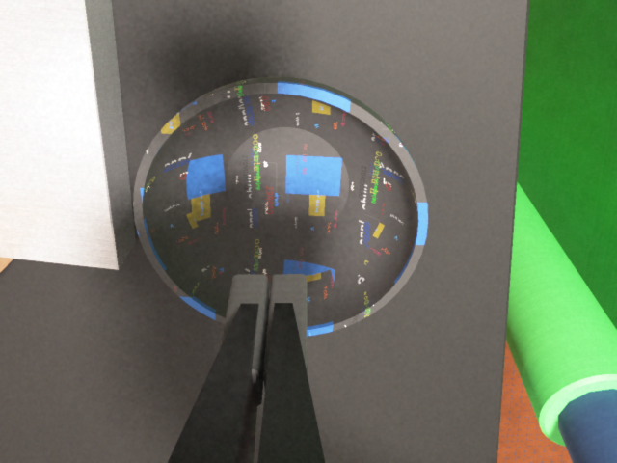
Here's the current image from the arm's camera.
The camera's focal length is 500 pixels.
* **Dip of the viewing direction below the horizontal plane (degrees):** 58
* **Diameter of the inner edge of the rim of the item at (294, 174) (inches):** 6
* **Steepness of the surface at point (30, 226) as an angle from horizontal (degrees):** 0
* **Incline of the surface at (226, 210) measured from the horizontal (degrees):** 31
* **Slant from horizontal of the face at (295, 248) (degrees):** 31
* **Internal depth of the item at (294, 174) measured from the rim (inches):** 2
